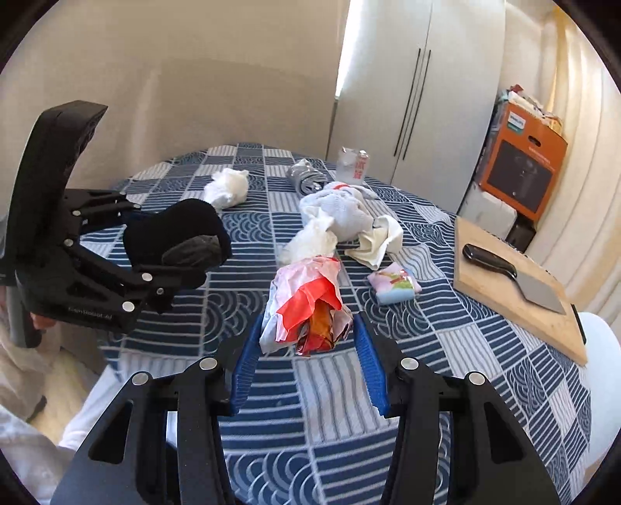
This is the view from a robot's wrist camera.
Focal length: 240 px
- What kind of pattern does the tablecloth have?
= Blue and white patchwork squares
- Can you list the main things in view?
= There are black gripper arms with blue tips, a patterned table with crumpled wrappers, bundled cloths, a small packet and a cleaver on a wooden board, and behind it a pale cupboard and an orange box.
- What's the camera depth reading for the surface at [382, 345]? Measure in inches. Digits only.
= 3.5
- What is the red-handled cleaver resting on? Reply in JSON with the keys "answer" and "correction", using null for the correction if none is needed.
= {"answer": "a wooden board", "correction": "The cleaver's handle is black, not red."}
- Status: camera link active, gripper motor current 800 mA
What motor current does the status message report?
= 800 mA
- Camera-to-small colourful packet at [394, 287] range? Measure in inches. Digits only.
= 8.7
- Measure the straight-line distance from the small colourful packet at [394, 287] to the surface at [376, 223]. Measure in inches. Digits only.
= 4.4
